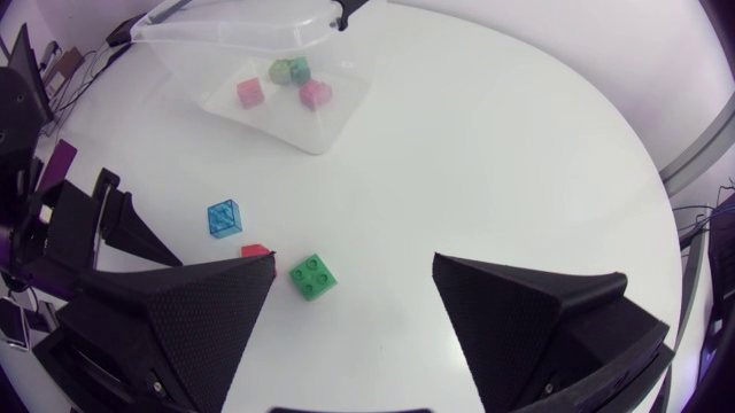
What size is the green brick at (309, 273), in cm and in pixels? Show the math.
Actual size ≈ 3.2 cm
Endpoints: (301, 262), (322, 291)
Size in pixels = √((322 − 301)² + (291 − 262)²) = 36 px
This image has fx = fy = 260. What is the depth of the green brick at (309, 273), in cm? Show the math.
Distance from the camera = focal length × actual size / size in pixels = 260 × 3.2 / 36 = 23.1 cm
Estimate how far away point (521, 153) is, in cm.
29.3
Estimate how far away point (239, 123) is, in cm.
32.2
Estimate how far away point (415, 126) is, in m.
0.31
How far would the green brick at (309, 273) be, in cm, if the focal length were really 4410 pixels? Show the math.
Distance from the camera = focal length × actual size / size in pixels = 4410 × 3.2 / 36 = 392.0 cm
